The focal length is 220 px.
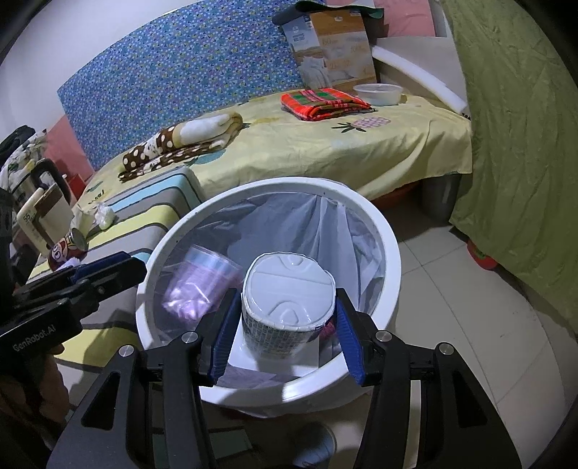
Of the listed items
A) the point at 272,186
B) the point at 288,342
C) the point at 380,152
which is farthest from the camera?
the point at 380,152

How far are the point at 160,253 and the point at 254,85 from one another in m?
1.340

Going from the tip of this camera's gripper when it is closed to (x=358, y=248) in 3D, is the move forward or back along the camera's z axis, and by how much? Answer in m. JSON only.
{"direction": "forward", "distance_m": 0.090}

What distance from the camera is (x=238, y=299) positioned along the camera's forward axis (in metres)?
0.112

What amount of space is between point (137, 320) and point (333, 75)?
45.58 inches

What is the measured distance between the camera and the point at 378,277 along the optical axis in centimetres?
16.5

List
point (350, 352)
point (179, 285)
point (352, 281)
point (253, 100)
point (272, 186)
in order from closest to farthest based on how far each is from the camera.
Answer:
point (350, 352), point (179, 285), point (352, 281), point (272, 186), point (253, 100)

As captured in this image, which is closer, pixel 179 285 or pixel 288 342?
pixel 288 342

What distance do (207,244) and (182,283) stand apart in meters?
0.083

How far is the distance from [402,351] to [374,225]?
132 mm

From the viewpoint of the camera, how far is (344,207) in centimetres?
22.2

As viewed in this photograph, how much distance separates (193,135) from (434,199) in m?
0.910

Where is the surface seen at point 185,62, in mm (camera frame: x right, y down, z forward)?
(-588, -1073, 927)

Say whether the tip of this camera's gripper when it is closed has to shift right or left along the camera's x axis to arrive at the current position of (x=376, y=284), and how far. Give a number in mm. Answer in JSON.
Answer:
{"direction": "right", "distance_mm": 76}

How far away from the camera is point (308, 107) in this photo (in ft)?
2.127

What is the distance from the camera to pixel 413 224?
81.7 centimetres

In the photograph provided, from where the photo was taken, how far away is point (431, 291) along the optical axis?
606 mm

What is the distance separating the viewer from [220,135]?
649mm

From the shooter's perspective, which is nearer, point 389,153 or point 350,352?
point 350,352

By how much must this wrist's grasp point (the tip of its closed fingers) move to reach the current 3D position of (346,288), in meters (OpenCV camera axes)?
(0.074, 0.020, 0.119)

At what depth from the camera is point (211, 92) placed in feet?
3.619

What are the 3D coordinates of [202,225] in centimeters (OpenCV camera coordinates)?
(-9.9, -1.8, 26.4)

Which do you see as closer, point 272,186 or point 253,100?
point 272,186

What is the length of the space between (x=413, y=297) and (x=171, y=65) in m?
1.690

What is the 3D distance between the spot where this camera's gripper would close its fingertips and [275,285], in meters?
0.025

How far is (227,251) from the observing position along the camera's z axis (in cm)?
29.8

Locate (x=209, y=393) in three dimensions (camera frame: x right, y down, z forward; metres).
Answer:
(-0.045, 0.094, 0.107)
